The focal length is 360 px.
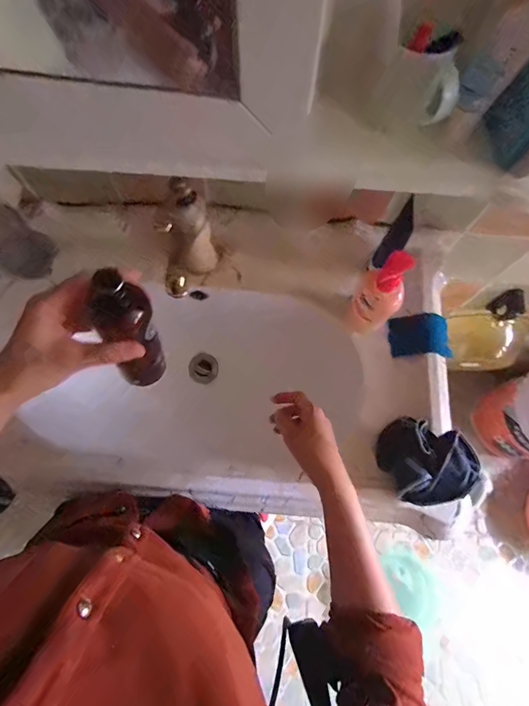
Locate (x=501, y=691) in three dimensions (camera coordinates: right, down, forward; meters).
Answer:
(0.743, 1.062, 1.120)

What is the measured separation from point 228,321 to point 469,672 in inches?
53.66

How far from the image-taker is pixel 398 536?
4.047 feet

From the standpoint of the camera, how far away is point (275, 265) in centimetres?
66.9

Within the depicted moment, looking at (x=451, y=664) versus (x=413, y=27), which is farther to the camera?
(x=451, y=664)

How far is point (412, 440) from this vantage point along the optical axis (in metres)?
0.501

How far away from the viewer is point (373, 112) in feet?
1.123

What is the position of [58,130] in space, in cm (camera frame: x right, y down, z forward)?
(-24.4, -26.3, 42.3)

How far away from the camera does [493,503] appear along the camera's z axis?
1.335 m

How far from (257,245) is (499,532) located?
1.380 m

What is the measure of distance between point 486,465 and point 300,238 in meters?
1.158

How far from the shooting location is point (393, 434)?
52.2 cm

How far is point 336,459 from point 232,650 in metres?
0.200

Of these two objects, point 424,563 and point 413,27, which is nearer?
point 413,27

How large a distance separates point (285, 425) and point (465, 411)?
1136 mm

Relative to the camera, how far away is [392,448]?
0.519m

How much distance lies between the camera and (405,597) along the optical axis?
1.177 metres

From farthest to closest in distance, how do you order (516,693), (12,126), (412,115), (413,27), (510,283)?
(516,693), (510,283), (12,126), (412,115), (413,27)

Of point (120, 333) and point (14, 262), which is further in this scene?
point (14, 262)

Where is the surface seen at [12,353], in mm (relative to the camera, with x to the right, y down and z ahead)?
(-209, 1, 295)

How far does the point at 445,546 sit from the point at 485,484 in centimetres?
25.1

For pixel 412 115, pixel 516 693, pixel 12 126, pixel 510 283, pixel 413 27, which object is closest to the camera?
pixel 413 27

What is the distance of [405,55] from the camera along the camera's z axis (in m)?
0.307
